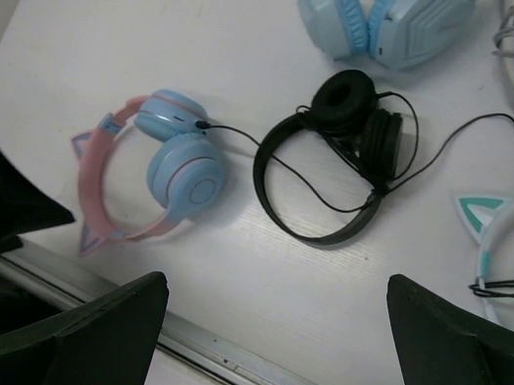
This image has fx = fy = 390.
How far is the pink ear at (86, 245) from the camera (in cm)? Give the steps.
Physical span ~ 3.4 cm
Opposite edges: (79, 256), (94, 234)
Span in pixels = sqrt((94 - 79)**2 + (256 - 234)**2) = 27 px
Depth = focal length * physical span / span in pixels = 390 * 3.4 / 27 = 49.1 cm
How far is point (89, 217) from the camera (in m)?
0.47
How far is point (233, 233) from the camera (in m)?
0.44
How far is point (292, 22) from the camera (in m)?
0.47
